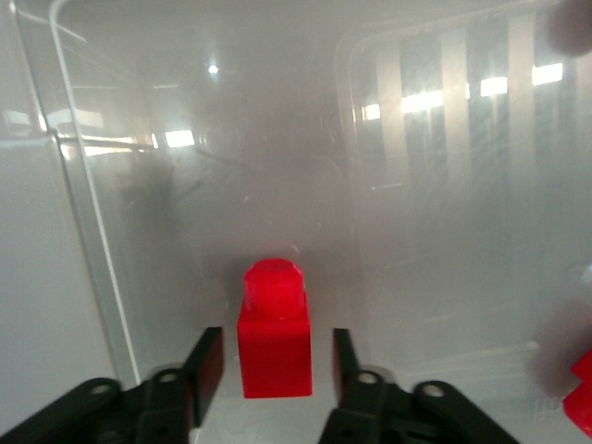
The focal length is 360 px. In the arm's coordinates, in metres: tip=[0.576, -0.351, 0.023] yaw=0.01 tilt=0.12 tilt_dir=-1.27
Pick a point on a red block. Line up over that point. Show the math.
Red block: pixel (275, 338)
Spot straight below the gripper: (276, 361)
Gap right in the image ≈ 0.000 m
Gap up in the image ≈ 0.018 m
Image right, in the arm's axes = (cos(yaw), sin(yaw)) = (cos(0.01), sin(0.01)) = (1.000, 0.010)
Image up, in the arm's axes = (-sin(yaw), cos(yaw)) = (-0.010, 1.000)
Move = gap right × image right + gap up × image up = 0.000 × (1.000, 0.010) + 0.018 × (-0.010, 1.000) = (0.000, 0.018) m
Goal = tip + move = (0.576, -0.351) + (0.000, 0.018) = (0.576, -0.333) m
Distance to move = √(0.000² + 0.018²) = 0.018 m
Lined up to begin with (within 0.02 m)? 0.018 < 0.02, so yes
